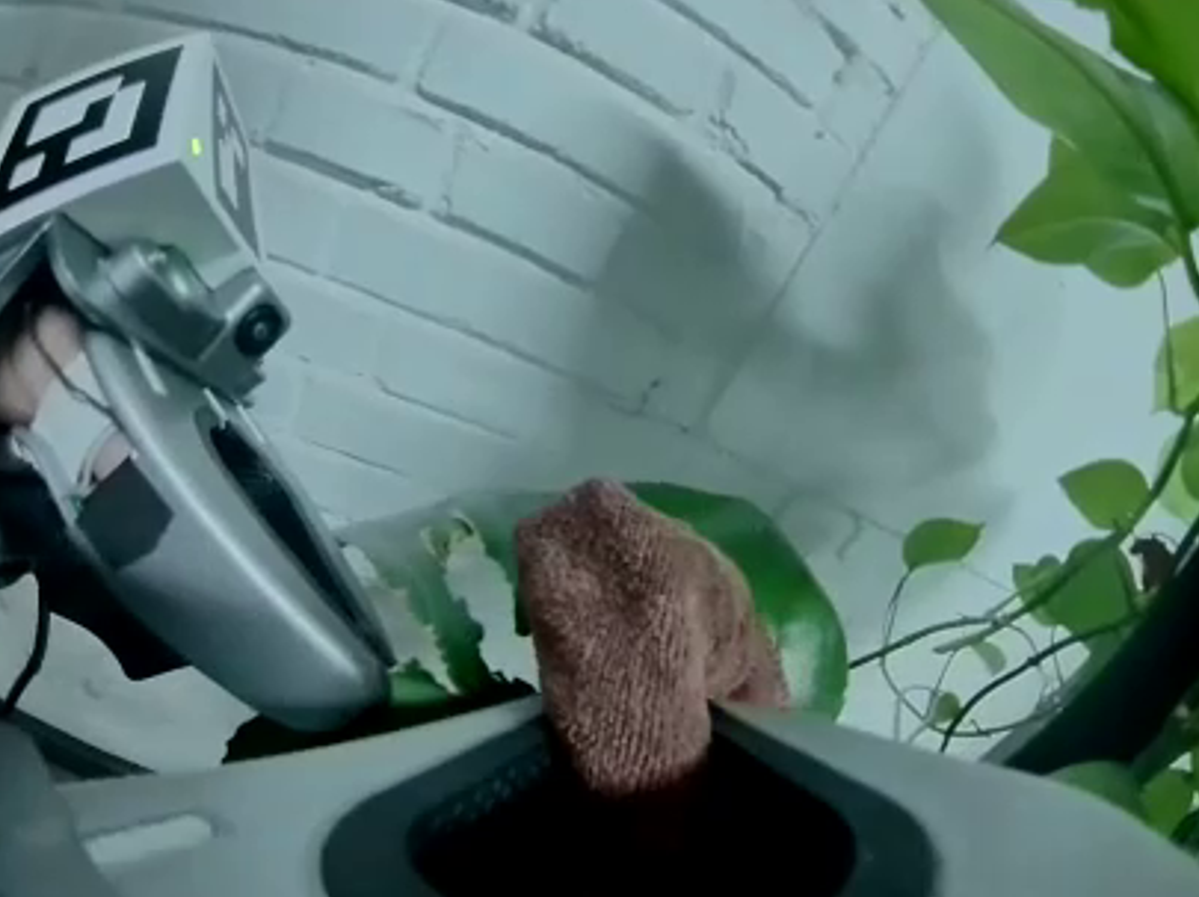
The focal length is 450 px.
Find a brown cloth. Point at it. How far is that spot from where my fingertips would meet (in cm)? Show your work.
Where the fingertips would meet: at (614, 683), depth ≈ 10.7 cm
Brown cloth: at (629, 605), depth ≈ 9.0 cm
Ahead = object depth − fingertip depth = 9.0 − 10.7 = -1.7 cm
Right of the fingertips ≈ 0.4 cm
Down from the fingertips ≈ -2.6 cm
Total distance = √(ahead² + right² + down²) = √((-1.7)² + 0.4² + (-2.6)²) = 3.1 cm
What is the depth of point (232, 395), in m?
0.114
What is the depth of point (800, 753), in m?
0.072
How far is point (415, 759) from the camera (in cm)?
6.7
